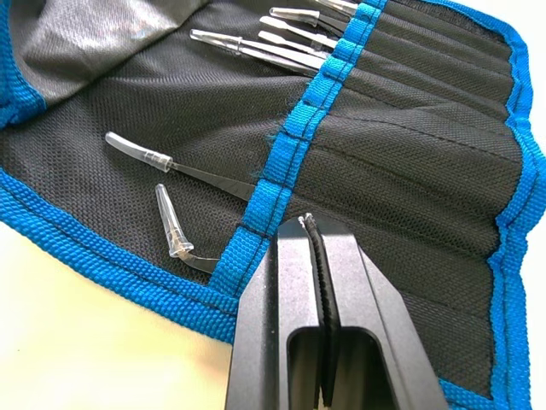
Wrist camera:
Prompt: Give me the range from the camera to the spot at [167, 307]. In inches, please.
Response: The spot at [167, 307] sits about 3.3 in away.

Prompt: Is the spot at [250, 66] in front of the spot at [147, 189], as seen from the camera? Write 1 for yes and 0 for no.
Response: 0

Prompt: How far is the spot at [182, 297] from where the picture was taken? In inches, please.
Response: Close to 3.4 in.

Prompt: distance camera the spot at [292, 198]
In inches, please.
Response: It's 4.2 in away.

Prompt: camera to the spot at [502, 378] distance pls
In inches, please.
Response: Estimated at 3.4 in.

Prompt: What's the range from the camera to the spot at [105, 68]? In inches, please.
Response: Depth: 4.9 in.

